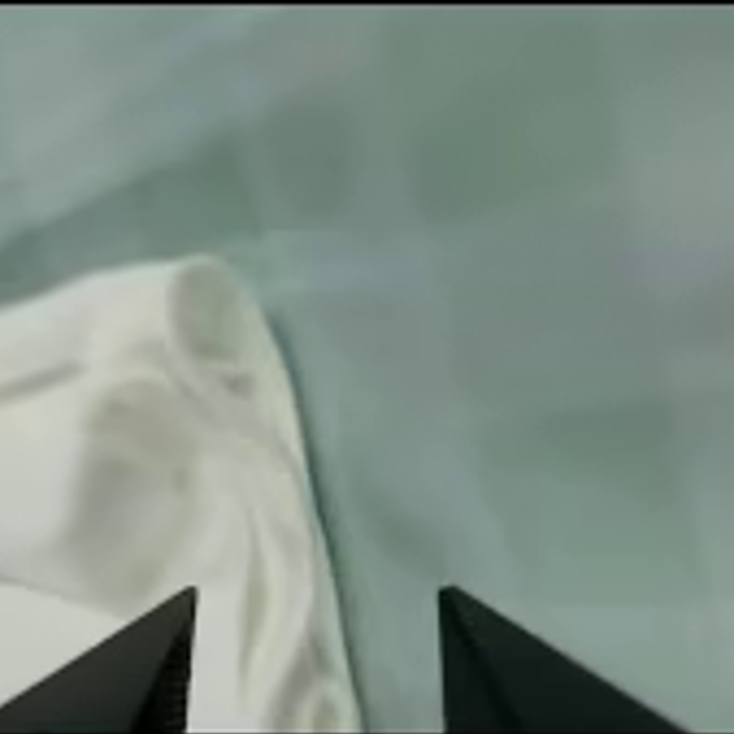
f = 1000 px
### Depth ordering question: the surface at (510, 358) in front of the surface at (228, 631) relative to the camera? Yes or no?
Yes

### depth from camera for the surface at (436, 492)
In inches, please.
About 8.4 inches from the camera.

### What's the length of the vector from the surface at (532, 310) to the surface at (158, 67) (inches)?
My estimate is 4.1 inches.

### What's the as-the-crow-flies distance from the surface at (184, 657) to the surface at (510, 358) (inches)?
~3.3 inches

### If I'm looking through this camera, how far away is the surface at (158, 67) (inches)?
The camera is 8.9 inches from the surface at (158, 67).

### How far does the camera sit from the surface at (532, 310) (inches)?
7.4 inches or so.

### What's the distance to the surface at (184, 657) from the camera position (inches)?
It's roughly 6.8 inches from the lens.

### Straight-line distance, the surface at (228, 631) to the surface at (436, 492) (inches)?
That's roughly 3.4 inches.

